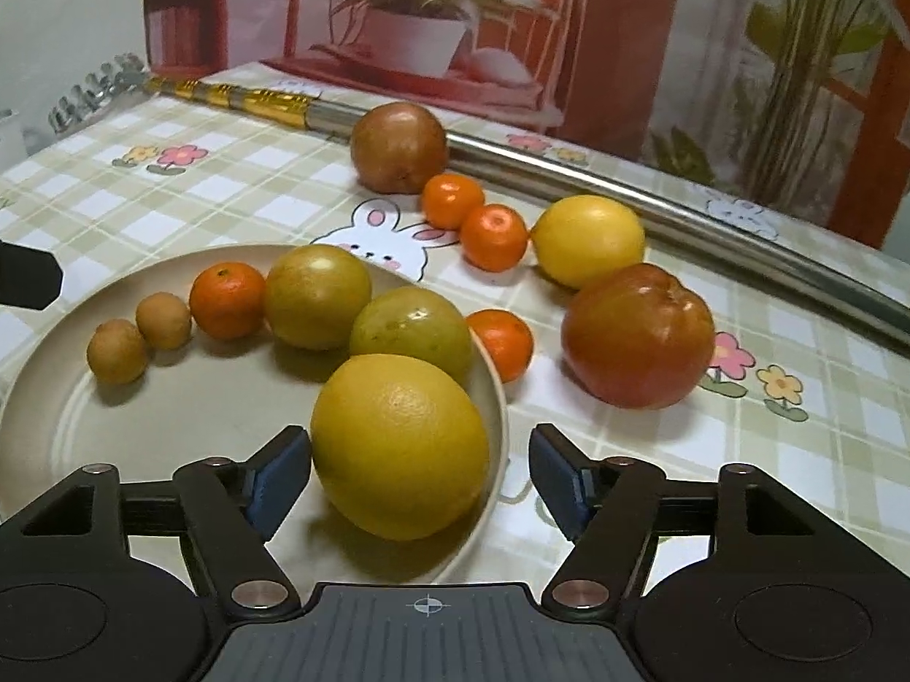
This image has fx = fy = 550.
1. the big lemon near (400, 437) how wide
2.1 inches
2. Need depth of the round beige plate near (209, 397) from the camera.
8.4 inches
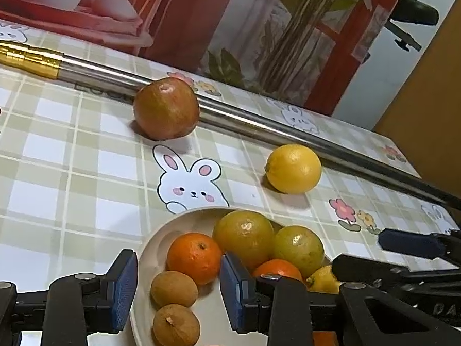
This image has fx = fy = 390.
3. the brownish-orange fruit near (167, 112) how wide
2.5 inches
4. Need depth of the brownish-orange fruit near (167, 112) from the camera.
14.2 inches
